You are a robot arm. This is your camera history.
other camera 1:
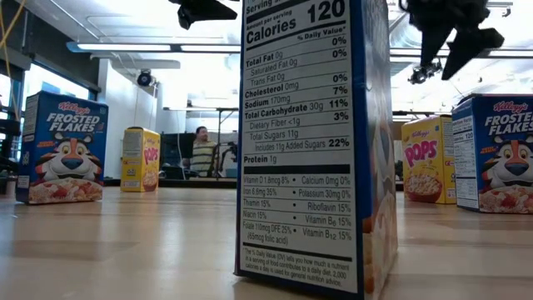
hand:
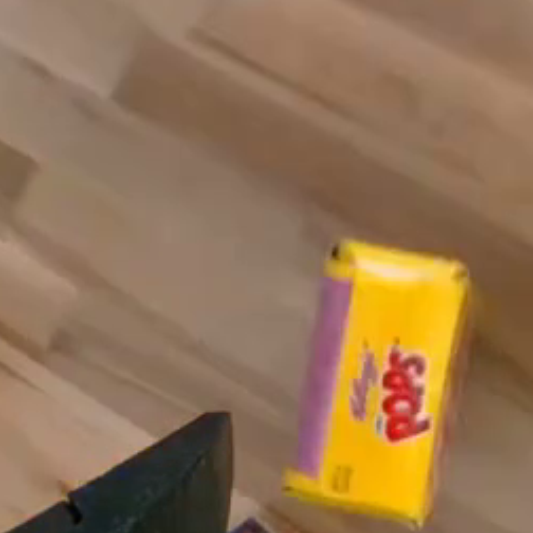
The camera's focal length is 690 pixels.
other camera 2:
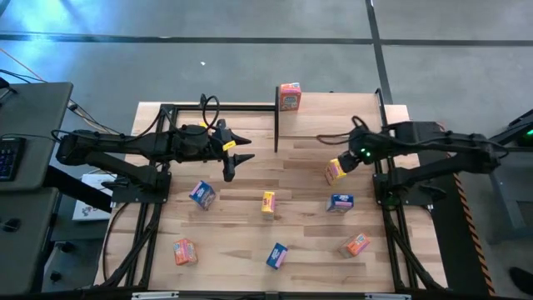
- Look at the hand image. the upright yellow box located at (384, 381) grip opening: 1.6 inches
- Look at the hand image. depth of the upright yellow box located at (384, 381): 7.2 inches
